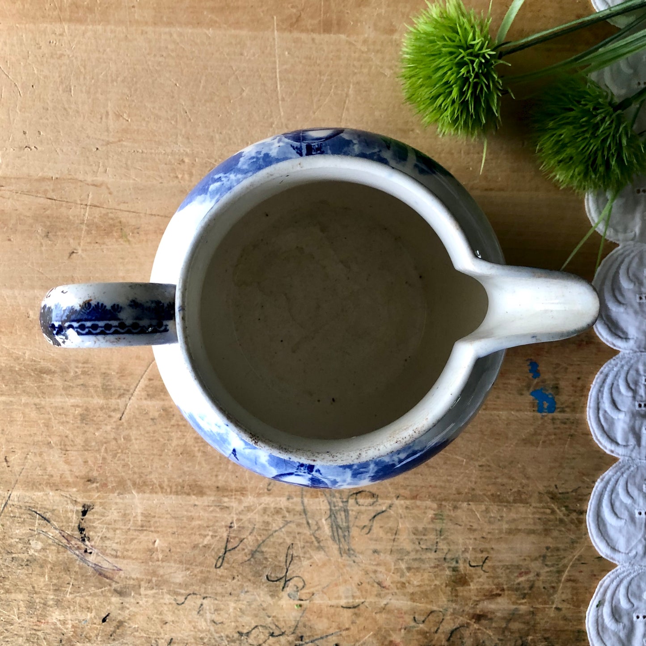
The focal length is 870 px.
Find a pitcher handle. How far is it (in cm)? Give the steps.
Location: (110, 314)
Opposite edges: (40, 317), (174, 313)
Apparent span = sqrt((174 - 40)**2 + (317 - 313)**2) = 134 px
Real span ~ 5.7 cm
Distance = focal length * real span / apparent span = 870 * 5.7 / 134 = 37.0 cm
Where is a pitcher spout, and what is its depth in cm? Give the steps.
Location: (531, 307)
Opposite edges: (487, 309), (598, 301)
Apparent span = sqrt((598 - 487)**2 + (309 - 301)**2) = 111 px
Real span ~ 4.8 cm
Distance = focal length * real span / apparent span = 870 * 4.8 / 111 = 37.6 cm
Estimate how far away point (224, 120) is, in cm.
49.4
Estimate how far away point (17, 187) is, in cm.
50.3
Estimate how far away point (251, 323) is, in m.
0.47
